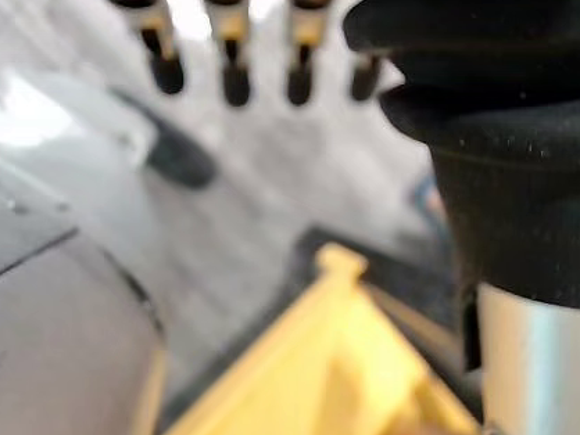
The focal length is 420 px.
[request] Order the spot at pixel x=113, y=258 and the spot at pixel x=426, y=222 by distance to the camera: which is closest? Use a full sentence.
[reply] Of the spot at pixel x=113, y=258 and the spot at pixel x=426, y=222, the one in front from the camera's view is the spot at pixel x=113, y=258.
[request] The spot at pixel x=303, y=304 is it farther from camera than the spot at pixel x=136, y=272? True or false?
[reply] true
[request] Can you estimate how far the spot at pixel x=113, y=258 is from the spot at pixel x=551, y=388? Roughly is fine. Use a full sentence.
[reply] The vector from the spot at pixel x=551, y=388 to the spot at pixel x=113, y=258 has a length of 147mm.
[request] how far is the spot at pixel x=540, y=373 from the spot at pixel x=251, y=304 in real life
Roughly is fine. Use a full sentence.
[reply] The spot at pixel x=540, y=373 lies at a distance from the spot at pixel x=251, y=304 of about 512mm.
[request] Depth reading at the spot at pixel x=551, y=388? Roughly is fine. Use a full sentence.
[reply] The camera is separated from the spot at pixel x=551, y=388 by 88mm.
